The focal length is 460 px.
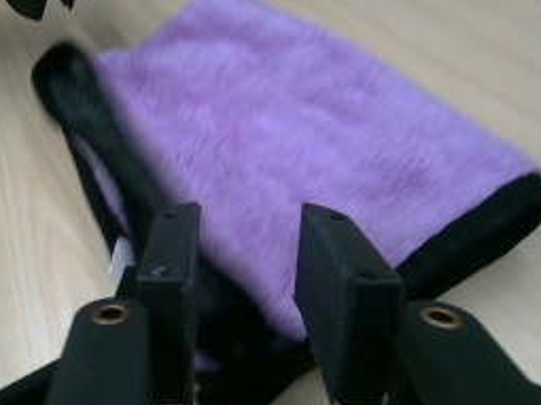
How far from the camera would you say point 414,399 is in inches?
2.73

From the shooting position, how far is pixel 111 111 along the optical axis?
207mm

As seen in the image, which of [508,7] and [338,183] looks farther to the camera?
[508,7]

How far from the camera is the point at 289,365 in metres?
0.134

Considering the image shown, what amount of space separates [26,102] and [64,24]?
0.092 meters

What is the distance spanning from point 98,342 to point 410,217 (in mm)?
131

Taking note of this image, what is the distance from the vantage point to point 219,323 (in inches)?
5.12

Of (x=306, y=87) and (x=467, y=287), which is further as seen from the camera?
(x=306, y=87)

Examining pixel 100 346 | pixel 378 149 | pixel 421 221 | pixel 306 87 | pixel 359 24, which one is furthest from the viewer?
pixel 359 24

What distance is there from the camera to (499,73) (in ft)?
0.824

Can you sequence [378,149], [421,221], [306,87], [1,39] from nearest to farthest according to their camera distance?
1. [421,221]
2. [378,149]
3. [306,87]
4. [1,39]

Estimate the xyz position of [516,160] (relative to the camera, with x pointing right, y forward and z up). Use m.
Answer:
(0.087, 0.179, 0.015)

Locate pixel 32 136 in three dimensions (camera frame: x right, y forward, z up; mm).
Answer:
(-133, 242, 37)

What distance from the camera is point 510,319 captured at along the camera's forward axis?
0.167 meters

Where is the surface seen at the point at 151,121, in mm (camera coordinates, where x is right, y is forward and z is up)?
(-56, 210, 38)

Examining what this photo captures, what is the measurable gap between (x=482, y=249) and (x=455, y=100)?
97mm

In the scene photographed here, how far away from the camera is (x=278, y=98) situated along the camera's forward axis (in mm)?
215

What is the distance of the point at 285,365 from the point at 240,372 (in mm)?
13

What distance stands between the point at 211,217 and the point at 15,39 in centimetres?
25.1

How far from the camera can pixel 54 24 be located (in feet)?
1.063

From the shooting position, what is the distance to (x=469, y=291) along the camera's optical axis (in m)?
0.174

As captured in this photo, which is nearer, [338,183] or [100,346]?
[100,346]

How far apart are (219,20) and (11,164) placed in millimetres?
135
